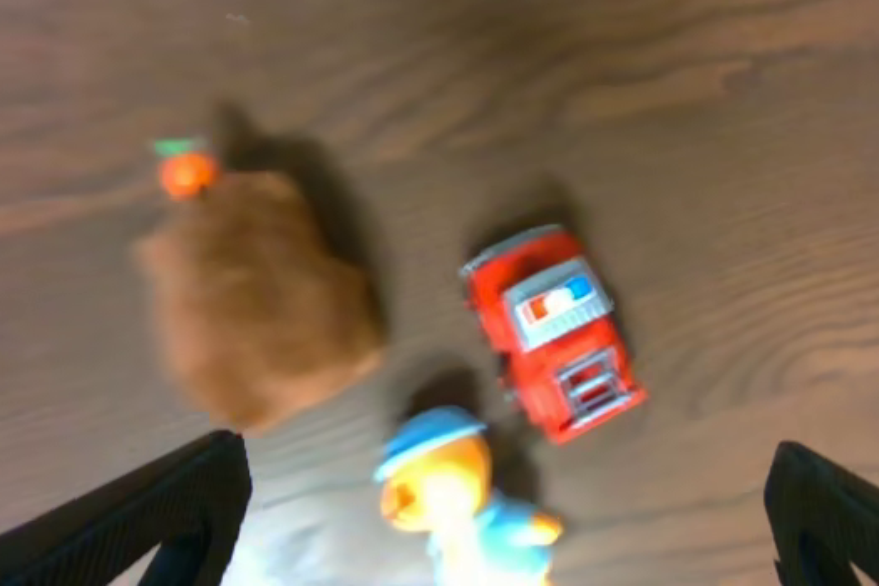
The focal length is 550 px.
* **the brown plush toy along-axis offset from fingertips:** 11.1 cm.
* **the brown plush toy side-to-side offset from the fingertips:** Left: 9.0 cm.
